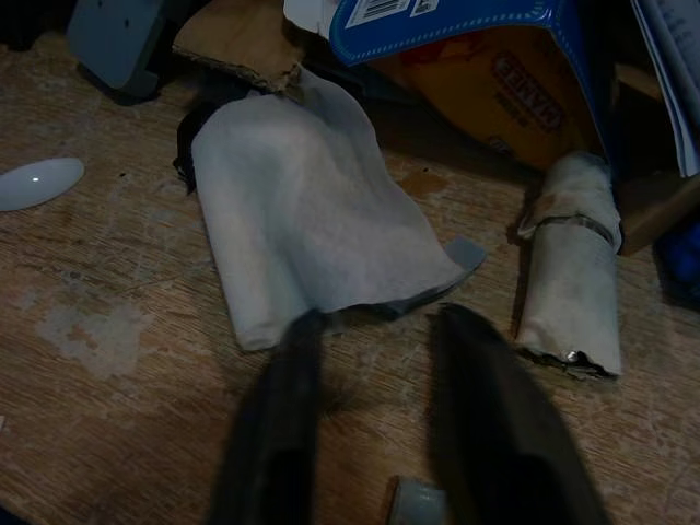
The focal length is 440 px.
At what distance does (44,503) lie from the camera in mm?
109

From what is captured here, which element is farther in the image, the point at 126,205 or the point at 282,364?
the point at 126,205

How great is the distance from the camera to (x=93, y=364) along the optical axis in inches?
5.11

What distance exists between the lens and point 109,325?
0.451 ft

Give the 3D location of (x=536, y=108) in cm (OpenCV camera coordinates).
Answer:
(6.8, -5.4, 16.0)

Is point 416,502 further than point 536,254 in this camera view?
No

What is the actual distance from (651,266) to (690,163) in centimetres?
4.9

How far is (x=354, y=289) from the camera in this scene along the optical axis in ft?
0.357

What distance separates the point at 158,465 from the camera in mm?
113

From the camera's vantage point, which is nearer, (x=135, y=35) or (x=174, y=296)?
(x=174, y=296)

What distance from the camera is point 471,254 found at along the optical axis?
0.487ft

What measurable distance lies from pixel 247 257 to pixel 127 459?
0.200 feet

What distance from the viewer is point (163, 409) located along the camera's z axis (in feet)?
0.400

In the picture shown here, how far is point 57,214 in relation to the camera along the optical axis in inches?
6.55

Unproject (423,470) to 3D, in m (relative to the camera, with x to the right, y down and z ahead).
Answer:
(0.019, 0.054, 0.112)

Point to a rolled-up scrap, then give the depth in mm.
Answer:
(569, 263), 128 mm

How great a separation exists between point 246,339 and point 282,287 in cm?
1.8

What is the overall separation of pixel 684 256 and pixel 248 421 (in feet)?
0.463
